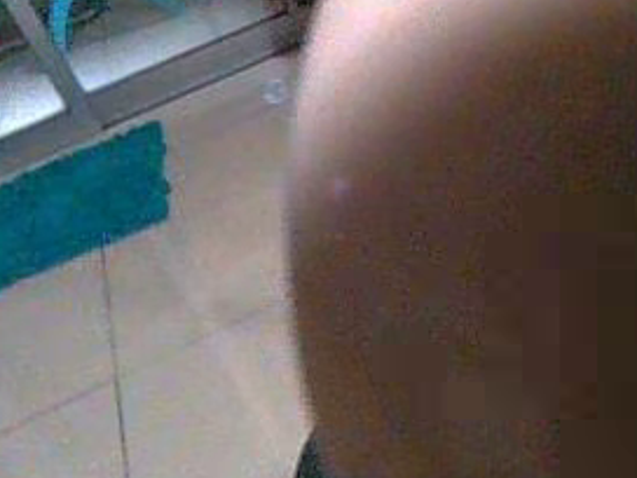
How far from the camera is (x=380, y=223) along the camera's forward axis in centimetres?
7.3

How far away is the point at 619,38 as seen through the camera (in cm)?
6.1

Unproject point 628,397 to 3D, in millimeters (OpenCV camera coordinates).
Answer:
(22, 11, 67)

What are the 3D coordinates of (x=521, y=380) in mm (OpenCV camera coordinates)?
(15, 11, 70)

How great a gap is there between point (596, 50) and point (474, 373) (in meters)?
0.03

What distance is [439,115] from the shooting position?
68 millimetres

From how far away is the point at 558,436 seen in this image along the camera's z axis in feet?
0.23

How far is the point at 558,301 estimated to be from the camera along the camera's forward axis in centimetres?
6.6

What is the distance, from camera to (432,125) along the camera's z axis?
0.226 ft

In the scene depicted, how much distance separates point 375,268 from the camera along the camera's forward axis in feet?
0.25

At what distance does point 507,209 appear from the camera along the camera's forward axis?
0.07 metres

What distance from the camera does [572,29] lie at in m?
0.06

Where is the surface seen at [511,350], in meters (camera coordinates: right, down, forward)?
(0.014, 0.008, 0.070)
